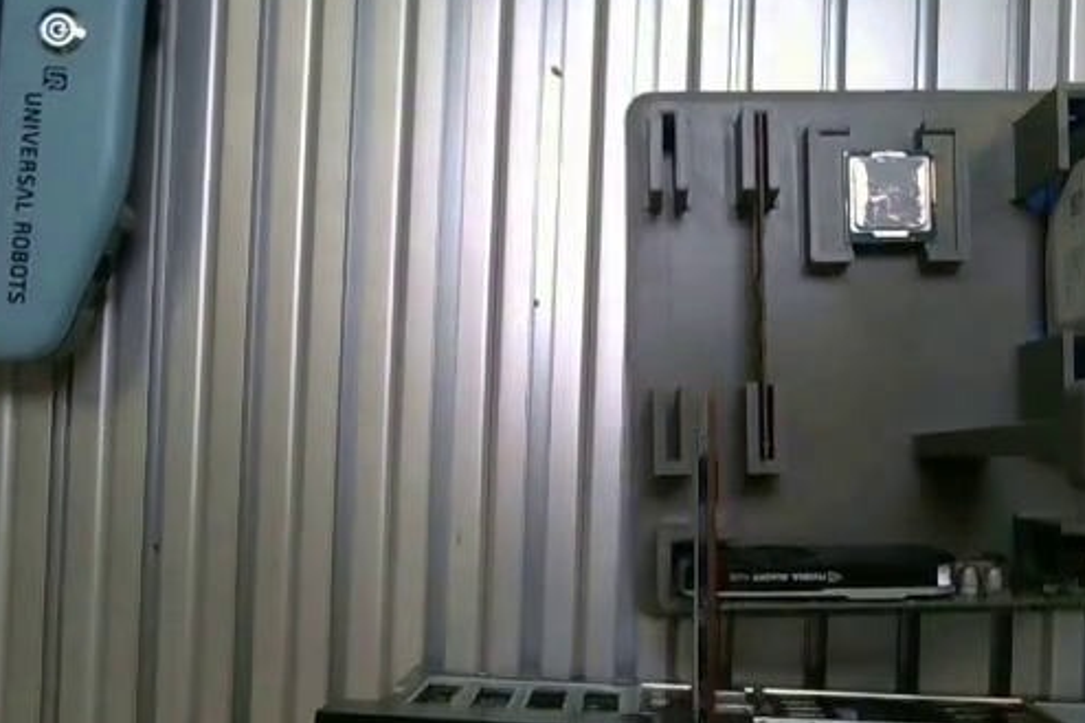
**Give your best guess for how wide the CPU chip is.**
35 millimetres.

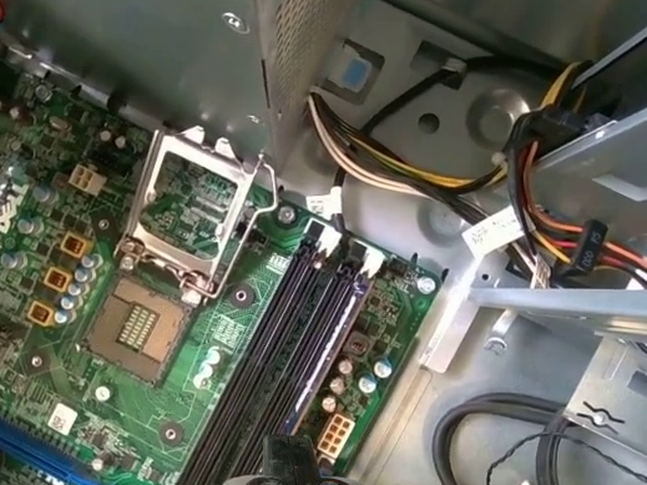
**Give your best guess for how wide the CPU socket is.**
40 millimetres.

